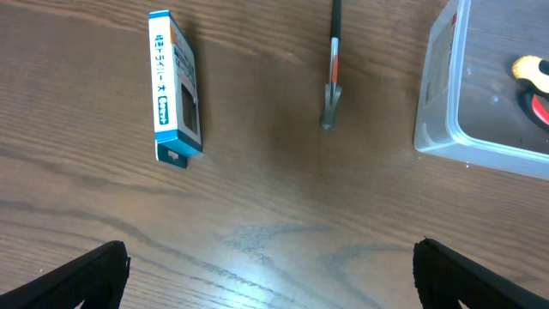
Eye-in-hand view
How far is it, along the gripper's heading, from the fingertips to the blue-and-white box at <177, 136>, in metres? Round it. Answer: 0.16 metres along the approach axis.
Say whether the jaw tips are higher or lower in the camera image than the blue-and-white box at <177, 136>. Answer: In the camera image, the jaw tips appear lower than the blue-and-white box at <177, 136>.
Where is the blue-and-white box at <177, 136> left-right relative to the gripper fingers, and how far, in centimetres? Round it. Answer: Something like 9 centimetres to the left.
